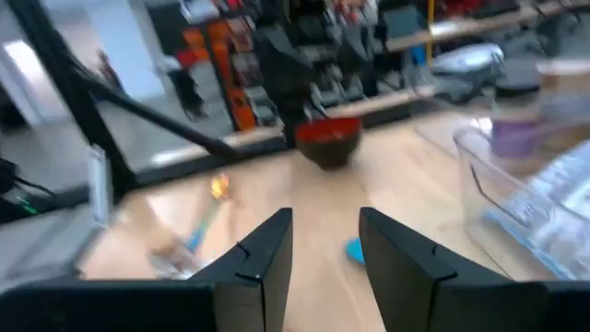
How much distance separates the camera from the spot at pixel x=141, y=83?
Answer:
428.5 centimetres.
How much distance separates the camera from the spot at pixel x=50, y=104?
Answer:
426.6 centimetres.
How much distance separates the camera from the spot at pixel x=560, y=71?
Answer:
34.3 centimetres.
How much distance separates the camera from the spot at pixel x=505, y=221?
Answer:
23.9 centimetres.
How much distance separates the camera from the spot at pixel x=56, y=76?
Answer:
48.1 centimetres.
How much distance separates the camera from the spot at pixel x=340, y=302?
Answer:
27.2 centimetres.
